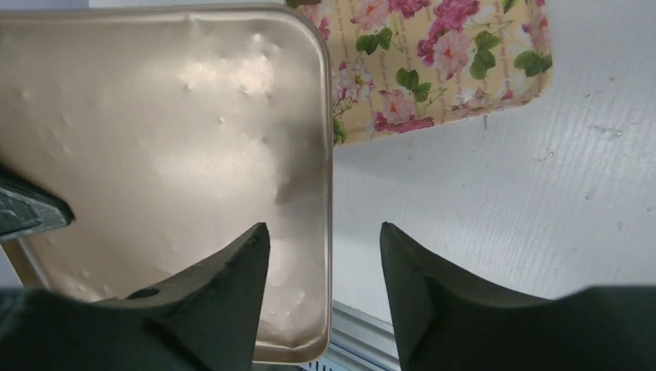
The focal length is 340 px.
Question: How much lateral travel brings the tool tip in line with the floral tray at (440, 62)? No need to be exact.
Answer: 0.10 m right

